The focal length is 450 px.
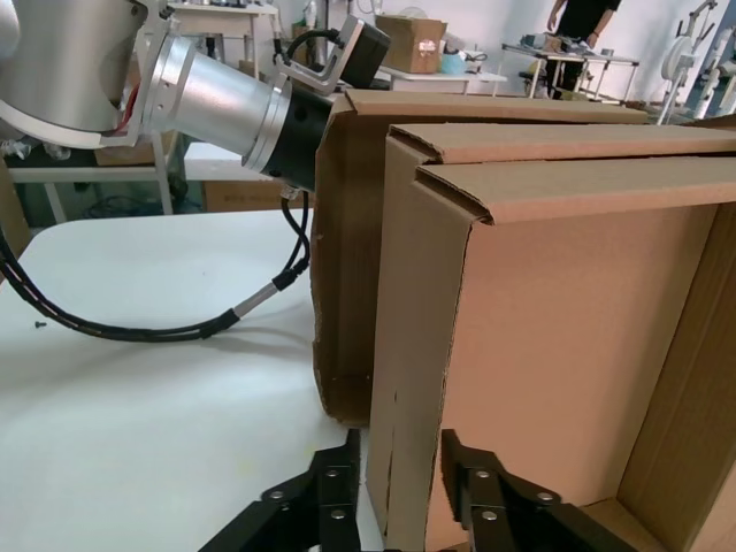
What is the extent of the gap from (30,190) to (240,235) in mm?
1966

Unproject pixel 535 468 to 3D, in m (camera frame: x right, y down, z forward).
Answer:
(0.098, 0.112, 0.265)

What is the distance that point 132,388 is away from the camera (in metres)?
0.36

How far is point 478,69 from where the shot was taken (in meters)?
2.86

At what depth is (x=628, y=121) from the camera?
0.26m

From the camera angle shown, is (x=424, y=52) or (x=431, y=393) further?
(x=424, y=52)

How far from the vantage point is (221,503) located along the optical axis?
0.28 meters

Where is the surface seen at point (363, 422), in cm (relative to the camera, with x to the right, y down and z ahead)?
(-0.5, 11.0, 34.3)

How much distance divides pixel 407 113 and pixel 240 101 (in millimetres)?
137

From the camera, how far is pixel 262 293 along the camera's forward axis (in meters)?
0.42

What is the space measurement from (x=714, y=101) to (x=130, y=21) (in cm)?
624.2

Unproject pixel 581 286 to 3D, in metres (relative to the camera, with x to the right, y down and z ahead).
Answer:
(0.103, 0.004, 0.219)

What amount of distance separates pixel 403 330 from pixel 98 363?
30.2 cm

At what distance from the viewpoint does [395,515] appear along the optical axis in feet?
0.78

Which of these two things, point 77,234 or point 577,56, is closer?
point 77,234

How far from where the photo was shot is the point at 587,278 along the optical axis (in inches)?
8.60

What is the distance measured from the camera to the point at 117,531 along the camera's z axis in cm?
26.2

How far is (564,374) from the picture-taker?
9.46 inches

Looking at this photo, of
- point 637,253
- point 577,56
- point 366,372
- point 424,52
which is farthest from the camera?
point 577,56

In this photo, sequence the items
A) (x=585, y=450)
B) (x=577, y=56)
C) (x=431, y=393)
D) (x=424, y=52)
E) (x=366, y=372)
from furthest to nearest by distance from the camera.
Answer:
(x=577, y=56) > (x=424, y=52) > (x=366, y=372) > (x=585, y=450) > (x=431, y=393)

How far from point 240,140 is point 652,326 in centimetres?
29.3

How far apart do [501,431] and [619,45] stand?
5459 millimetres
